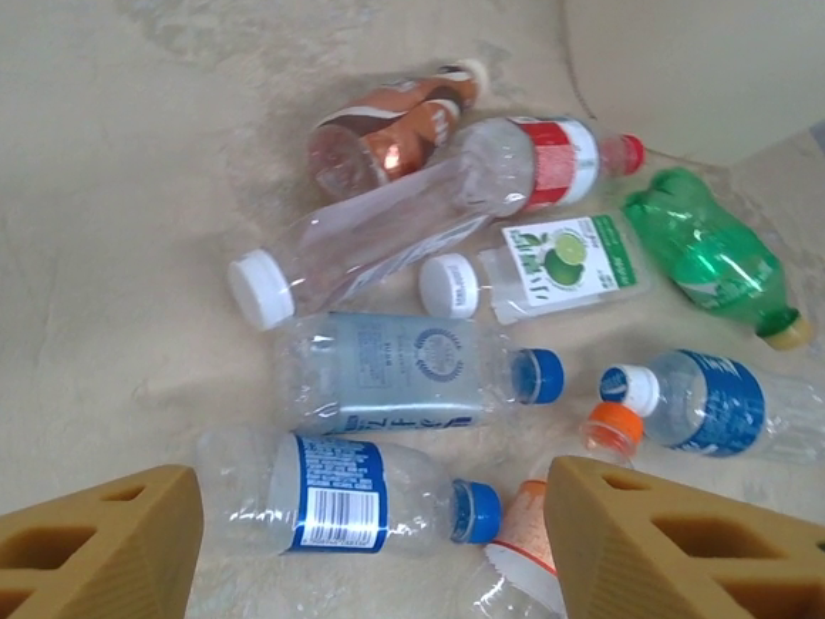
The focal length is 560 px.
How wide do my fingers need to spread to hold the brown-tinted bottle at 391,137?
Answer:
My estimate is 5.2 centimetres.
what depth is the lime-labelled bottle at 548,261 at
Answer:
Roughly 34.6 centimetres.
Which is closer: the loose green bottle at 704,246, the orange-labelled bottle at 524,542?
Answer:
The closer one is the orange-labelled bottle.
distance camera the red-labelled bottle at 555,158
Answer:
About 34.3 centimetres.
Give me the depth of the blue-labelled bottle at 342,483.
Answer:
About 24.6 centimetres.
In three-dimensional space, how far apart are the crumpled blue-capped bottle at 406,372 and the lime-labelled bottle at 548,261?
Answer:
About 13.1 centimetres, straight-line.
